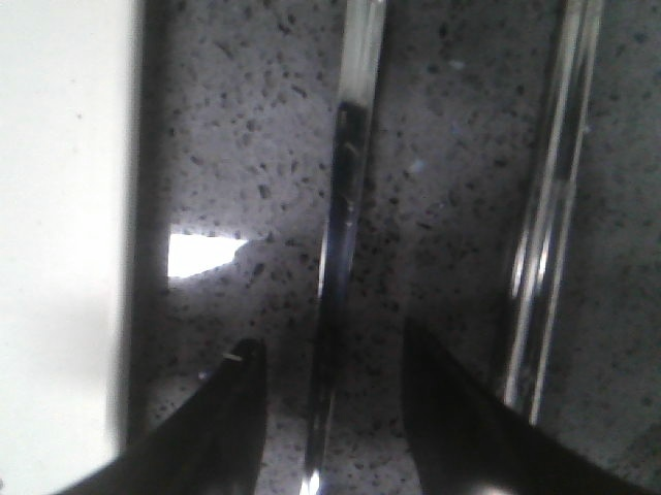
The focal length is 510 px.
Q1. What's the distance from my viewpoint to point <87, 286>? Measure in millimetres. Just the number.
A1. 123

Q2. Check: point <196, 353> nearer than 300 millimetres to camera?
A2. Yes

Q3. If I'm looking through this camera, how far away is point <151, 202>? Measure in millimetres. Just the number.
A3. 121

